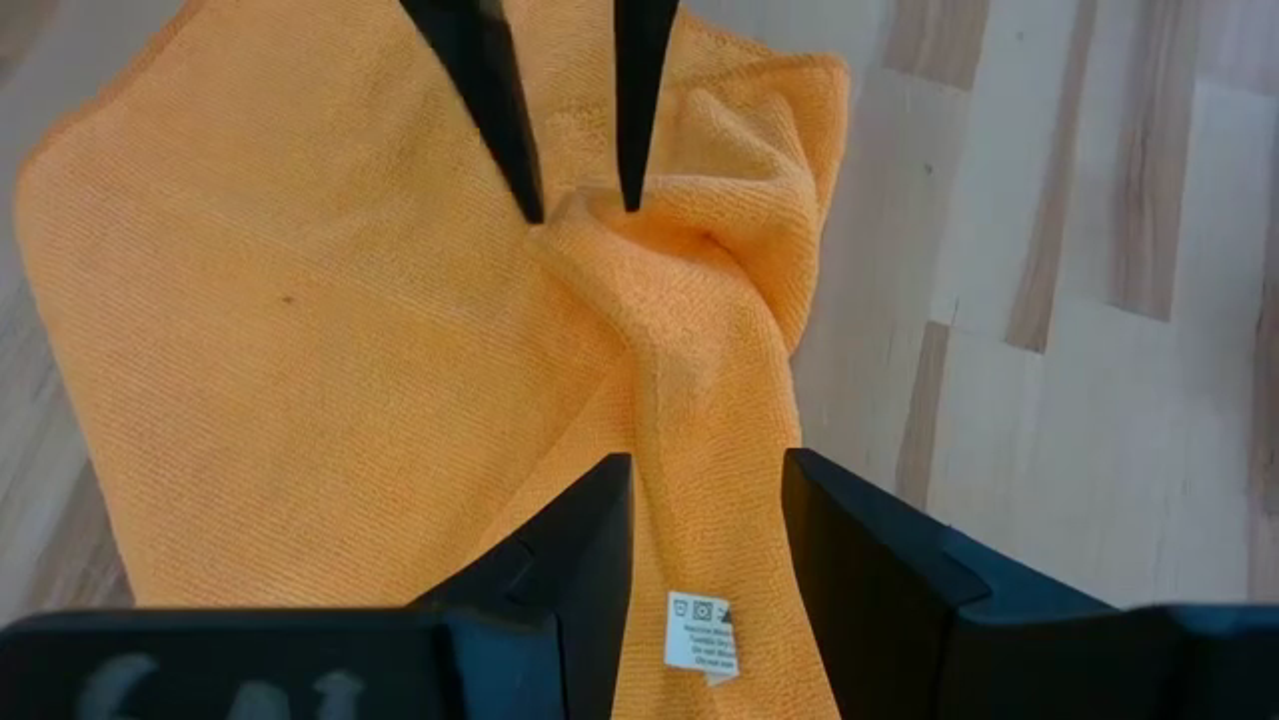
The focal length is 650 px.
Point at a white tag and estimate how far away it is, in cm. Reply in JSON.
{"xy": [696, 631], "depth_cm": 19.4}
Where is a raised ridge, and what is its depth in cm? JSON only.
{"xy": [598, 239], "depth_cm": 18.3}
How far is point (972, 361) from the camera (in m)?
0.228
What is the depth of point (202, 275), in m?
0.226
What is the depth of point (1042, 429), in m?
0.223
